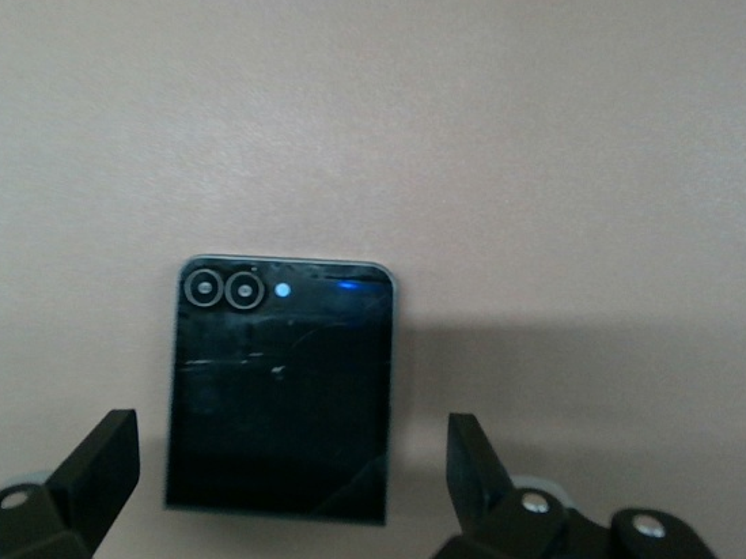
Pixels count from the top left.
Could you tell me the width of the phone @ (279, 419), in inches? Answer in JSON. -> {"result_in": 2.8}
